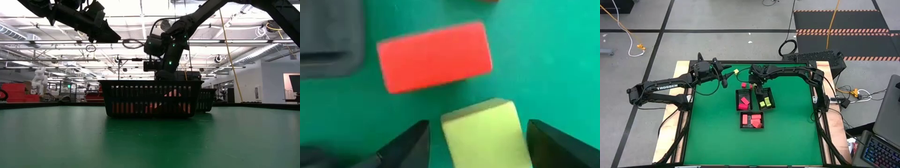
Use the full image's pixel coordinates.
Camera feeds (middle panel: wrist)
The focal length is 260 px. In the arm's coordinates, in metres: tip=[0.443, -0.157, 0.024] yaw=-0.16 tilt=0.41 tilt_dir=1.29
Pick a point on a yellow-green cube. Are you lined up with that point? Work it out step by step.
Yellow-green cube: at (485, 143)
Where the gripper would land: (480, 130)
Gap right in the image ≈ 0.001 m
Gap up in the image ≈ -0.004 m
Image right, in the arm's axes = (cos(yaw), sin(yaw)) = (cos(-0.16), sin(-0.16)) = (0.987, -0.159)
Image up, in the arm's axes = (-sin(yaw), cos(yaw)) = (0.159, 0.987)
Move = gap right × image right + gap up × image up = 0.001 × (0.987, -0.159) + (-0.004) × (0.159, 0.987) = (0.000, -0.004) m
Target = tip + move = (0.443, -0.157) + (0.000, -0.004) = (0.443, -0.161) m
Distance to move = √(0.000² + (-0.004)²) = 0.004 m
Lined up (within 0.02 m)? 0.004 < 0.02, so yes
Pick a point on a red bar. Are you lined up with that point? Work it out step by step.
Red bar: at (435, 56)
Where the gripper would land: (480, 130)
Gap right in the image ≈ -0.018 m
Gap up in the image ≈ 0.024 m
Image right, in the arm's axes = (cos(yaw), sin(yaw)) = (cos(-0.16), sin(-0.16)) = (0.987, -0.159)
Image up, in the arm's axes = (-sin(yaw), cos(yaw)) = (0.159, 0.987)
Move = gap right × image right + gap up × image up = -0.018 × (0.987, -0.159) + 0.024 × (0.159, 0.987) = (-0.014, 0.027) m
Target = tip + move = (0.443, -0.157) + (-0.014, 0.027) = (0.429, -0.130) m
Distance to move = √((-0.014)² + 0.027²) = 0.030 m
Lined up (within 0.02 m)? 0.030 ≥ 0.02, so no
